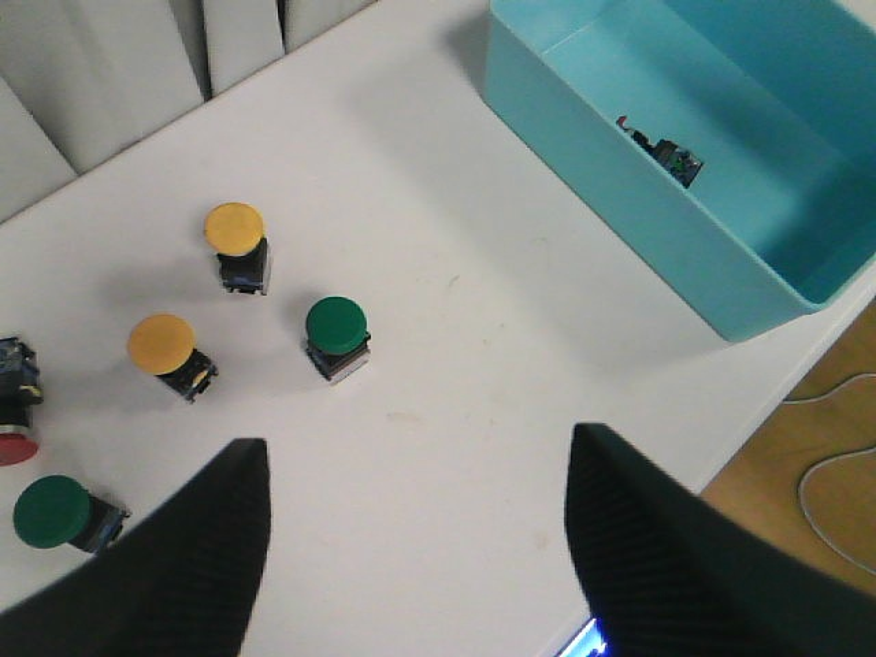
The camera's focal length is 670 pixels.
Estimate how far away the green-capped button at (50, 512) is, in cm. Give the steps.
Real size ≈ 3.9 cm
Edges: (27, 488), (74, 536)
Size in the image = sqrt((74 - 27)^2 + (536 - 488)^2) = 67 px
Distance = focal length * real size / size in the image = 670 * 3.9 / 67 = 39.0 cm
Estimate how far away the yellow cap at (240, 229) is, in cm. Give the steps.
Real size ≈ 3.8 cm
Edges: (204, 229), (263, 229)
Size in the image = 263 - 204 = 59 px
Distance = focal length * real size / size in the image = 670 * 3.8 / 59 = 43.2 cm
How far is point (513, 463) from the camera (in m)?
0.48
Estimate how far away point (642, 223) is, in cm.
51.3
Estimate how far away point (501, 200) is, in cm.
56.0
